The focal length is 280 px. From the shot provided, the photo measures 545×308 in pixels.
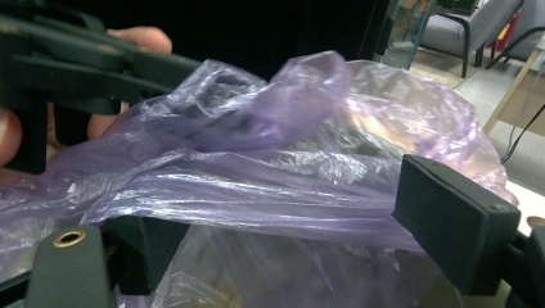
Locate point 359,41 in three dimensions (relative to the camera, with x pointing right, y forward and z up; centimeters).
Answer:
(44.7, 141.1, 57.6)

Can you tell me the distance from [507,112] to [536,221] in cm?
129.5

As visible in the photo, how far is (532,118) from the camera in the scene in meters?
1.304

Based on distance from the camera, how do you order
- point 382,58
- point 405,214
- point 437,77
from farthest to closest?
1. point 437,77
2. point 382,58
3. point 405,214

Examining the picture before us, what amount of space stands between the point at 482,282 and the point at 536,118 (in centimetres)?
171.8

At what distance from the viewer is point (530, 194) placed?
46.6 cm

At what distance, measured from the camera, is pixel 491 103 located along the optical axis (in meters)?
2.347

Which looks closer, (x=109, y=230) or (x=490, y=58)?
(x=109, y=230)

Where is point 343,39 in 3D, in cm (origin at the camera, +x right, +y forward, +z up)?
(37.9, 145.3, 60.6)

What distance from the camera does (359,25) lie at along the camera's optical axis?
137.7 centimetres

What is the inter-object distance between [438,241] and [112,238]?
0.291 feet

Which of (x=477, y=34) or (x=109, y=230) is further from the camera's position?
(x=477, y=34)

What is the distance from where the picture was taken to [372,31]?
4.760 ft

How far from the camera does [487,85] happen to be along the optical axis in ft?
8.794

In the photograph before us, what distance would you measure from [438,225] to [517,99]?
1743 millimetres

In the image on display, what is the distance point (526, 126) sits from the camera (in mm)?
1326

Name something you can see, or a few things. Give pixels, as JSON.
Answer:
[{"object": "bag", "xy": [289, 141]}]

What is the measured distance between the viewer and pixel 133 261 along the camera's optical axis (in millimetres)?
74
